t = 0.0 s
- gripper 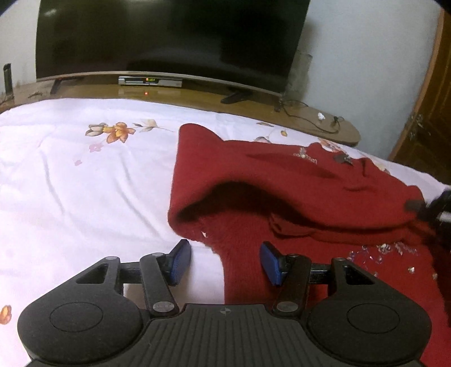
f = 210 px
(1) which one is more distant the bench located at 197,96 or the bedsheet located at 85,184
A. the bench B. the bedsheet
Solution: A. the bench
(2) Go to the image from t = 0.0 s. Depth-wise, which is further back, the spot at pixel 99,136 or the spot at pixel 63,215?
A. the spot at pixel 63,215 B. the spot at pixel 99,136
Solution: B. the spot at pixel 99,136
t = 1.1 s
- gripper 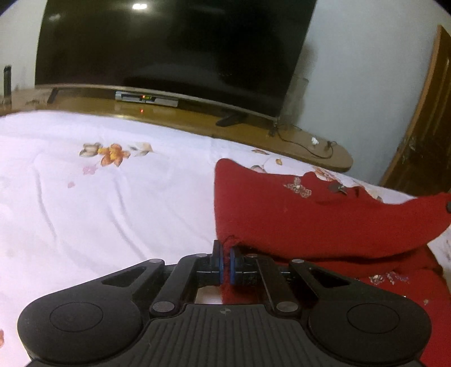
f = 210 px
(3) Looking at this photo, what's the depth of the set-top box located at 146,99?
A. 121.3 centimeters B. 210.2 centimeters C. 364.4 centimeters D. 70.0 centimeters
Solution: D. 70.0 centimeters
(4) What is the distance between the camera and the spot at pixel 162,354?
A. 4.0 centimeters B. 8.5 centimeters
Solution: A. 4.0 centimeters
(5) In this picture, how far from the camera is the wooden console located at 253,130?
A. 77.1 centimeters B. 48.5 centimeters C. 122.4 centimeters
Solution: A. 77.1 centimeters
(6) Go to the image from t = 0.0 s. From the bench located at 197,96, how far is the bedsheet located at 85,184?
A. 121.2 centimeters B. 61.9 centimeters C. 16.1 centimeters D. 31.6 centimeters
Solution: B. 61.9 centimeters
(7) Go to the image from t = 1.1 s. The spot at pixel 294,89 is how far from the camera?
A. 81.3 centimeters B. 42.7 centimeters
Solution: A. 81.3 centimeters
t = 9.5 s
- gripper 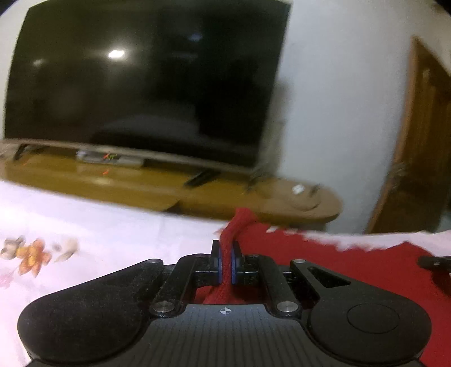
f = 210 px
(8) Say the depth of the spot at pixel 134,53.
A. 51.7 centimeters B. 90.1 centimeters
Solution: A. 51.7 centimeters
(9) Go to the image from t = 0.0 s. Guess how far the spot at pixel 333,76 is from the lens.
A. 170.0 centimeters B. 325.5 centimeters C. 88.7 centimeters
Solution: C. 88.7 centimeters
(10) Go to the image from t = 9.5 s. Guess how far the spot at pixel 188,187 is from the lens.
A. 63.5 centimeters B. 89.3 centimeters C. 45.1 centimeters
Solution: A. 63.5 centimeters
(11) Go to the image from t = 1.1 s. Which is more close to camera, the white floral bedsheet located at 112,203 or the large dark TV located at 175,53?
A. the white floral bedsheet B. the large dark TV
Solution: A. the white floral bedsheet
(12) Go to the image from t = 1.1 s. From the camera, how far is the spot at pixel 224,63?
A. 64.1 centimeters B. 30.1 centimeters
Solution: A. 64.1 centimeters
